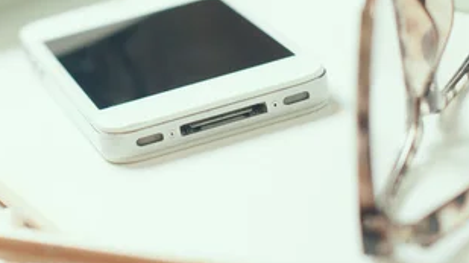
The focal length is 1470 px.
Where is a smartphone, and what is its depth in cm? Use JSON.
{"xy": [172, 70], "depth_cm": 35.7}
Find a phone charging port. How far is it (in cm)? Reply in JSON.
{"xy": [223, 119], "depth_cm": 34.1}
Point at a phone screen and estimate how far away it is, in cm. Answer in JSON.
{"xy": [163, 52], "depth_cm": 36.9}
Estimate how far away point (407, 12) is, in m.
0.292
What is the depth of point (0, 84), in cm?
38.8
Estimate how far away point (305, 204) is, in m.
0.314
